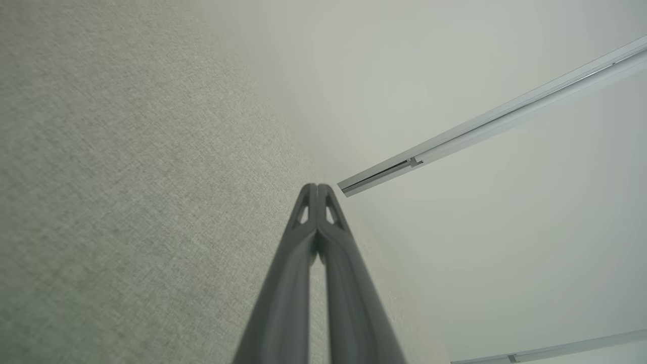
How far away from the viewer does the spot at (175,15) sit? 0.275 meters
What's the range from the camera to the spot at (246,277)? 0.187 meters
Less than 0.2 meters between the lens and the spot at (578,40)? no
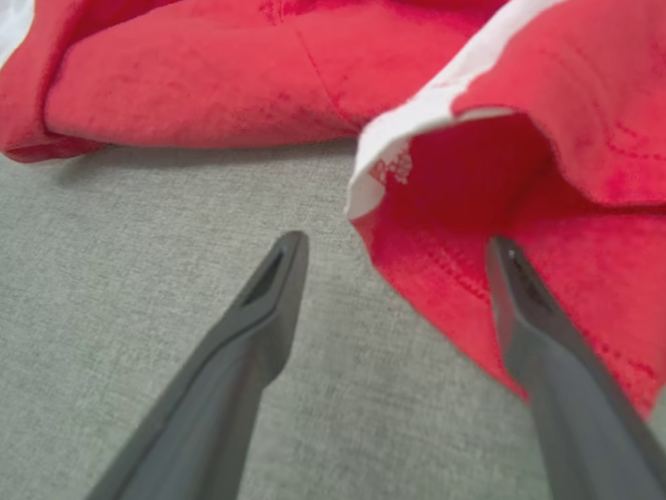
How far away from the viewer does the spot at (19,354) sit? 0.163 meters
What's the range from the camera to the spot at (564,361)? 0.070 meters
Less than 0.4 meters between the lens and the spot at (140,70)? yes
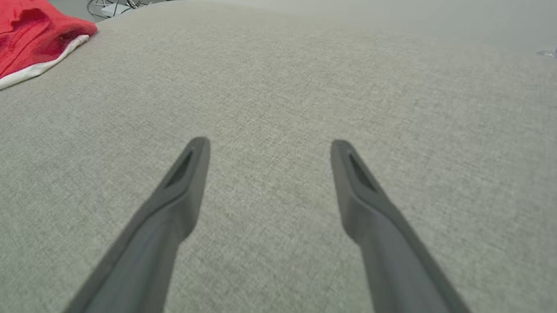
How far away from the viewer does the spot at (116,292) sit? 0.060 meters
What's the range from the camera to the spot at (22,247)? 0.157 meters
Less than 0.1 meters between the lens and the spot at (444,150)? no
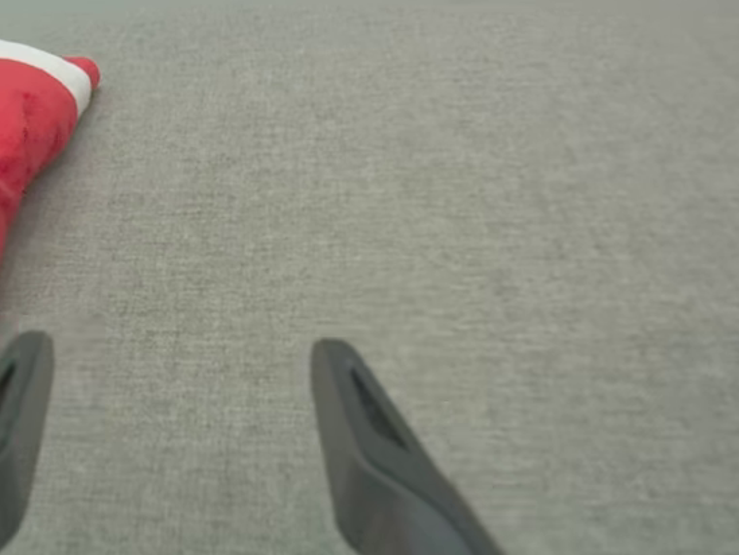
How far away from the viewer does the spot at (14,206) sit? 0.166 meters
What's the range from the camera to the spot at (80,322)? 0.155 meters
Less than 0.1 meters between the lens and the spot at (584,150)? no
